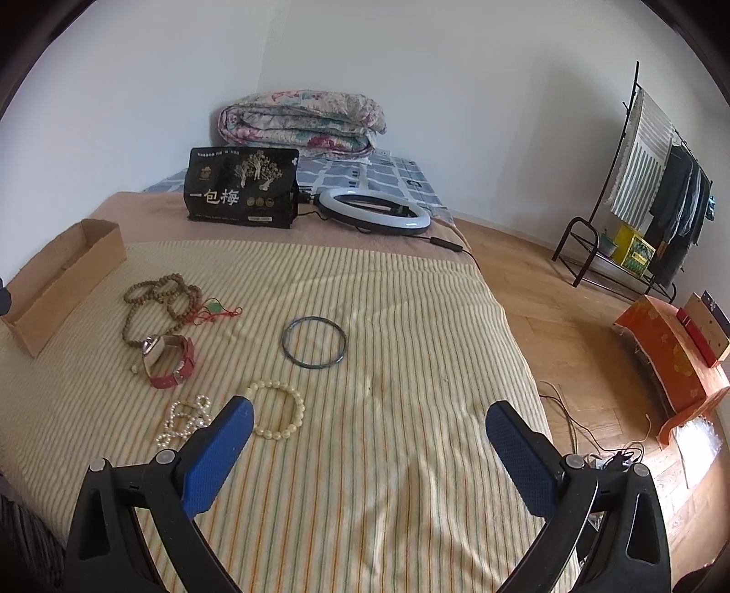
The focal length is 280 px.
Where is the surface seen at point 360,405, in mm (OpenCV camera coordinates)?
(-6, 83, 254)

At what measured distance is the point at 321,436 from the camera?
0.222 meters

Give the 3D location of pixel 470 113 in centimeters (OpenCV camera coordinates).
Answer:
(61.9, -121.0, 126.6)

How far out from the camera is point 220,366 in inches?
9.85

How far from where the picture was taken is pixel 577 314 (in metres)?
1.148

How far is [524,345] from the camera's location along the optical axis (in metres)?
0.890

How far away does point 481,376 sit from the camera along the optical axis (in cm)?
30.3

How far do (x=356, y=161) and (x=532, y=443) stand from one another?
4.240ft

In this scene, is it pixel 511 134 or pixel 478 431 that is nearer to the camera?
pixel 478 431

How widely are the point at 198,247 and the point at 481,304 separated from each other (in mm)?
462

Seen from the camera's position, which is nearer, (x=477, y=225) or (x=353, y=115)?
(x=353, y=115)

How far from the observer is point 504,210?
5.478ft

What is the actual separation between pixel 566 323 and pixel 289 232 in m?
1.240

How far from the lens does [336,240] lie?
485mm

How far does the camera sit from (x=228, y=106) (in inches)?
33.30

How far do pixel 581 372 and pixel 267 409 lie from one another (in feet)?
3.613

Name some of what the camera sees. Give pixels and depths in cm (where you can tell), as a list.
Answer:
- thin dark bangle (314, 341)
- red-strapped wristwatch (167, 361): 23.7 cm
- cream bead bracelet (278, 411)
- tangled white pearl string (185, 420)

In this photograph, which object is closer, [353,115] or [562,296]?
[353,115]
